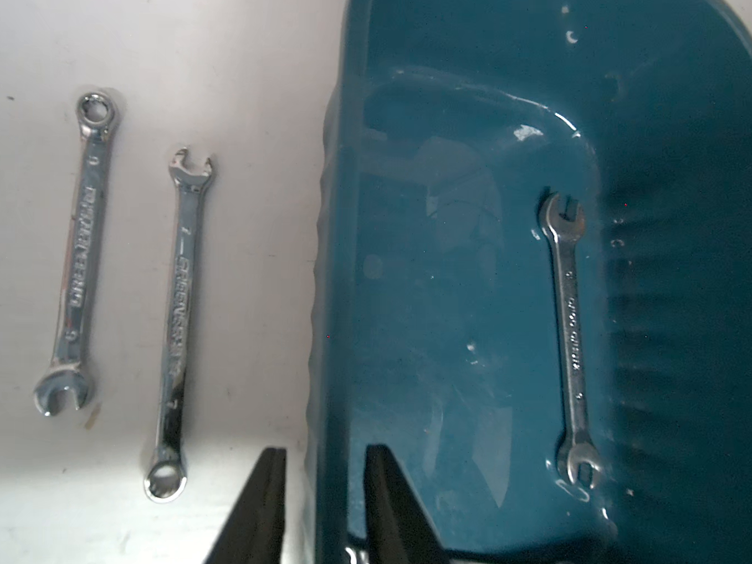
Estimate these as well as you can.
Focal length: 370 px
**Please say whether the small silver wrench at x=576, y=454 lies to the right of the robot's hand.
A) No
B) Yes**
B)

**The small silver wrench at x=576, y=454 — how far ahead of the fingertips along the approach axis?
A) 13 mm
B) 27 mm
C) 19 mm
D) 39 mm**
D)

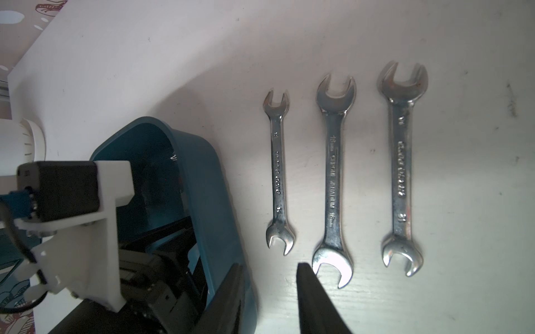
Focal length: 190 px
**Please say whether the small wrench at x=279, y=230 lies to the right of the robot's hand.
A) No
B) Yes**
B)

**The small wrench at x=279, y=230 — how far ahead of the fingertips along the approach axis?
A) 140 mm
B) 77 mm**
B)

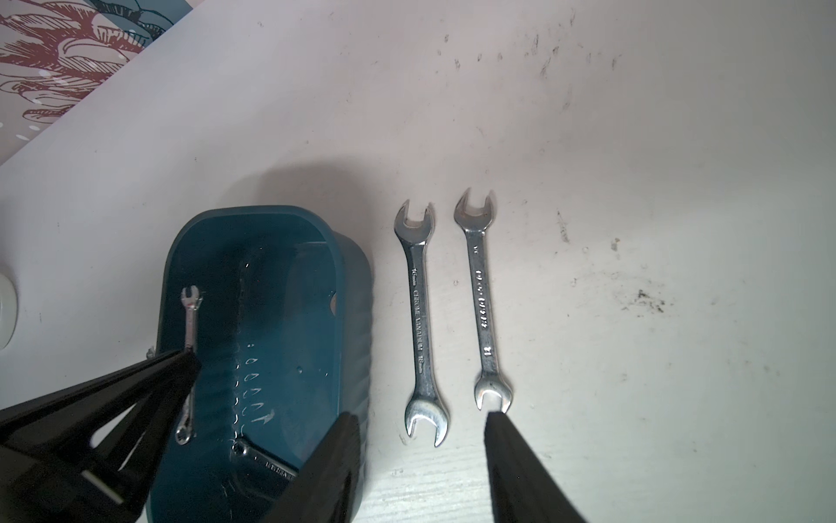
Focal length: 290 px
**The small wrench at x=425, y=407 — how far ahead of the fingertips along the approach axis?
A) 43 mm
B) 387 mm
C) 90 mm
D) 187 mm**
C)

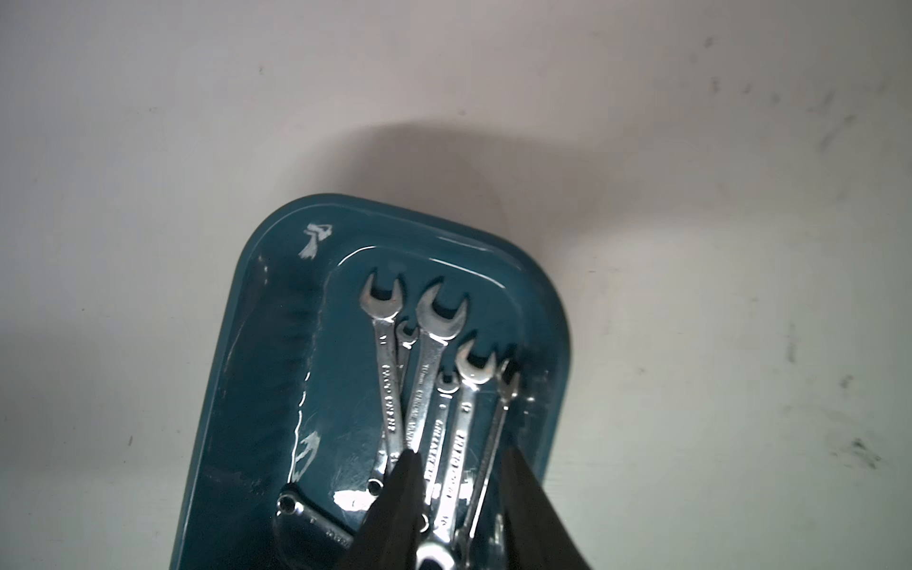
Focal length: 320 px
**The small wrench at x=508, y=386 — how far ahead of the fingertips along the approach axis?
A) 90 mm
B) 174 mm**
A)

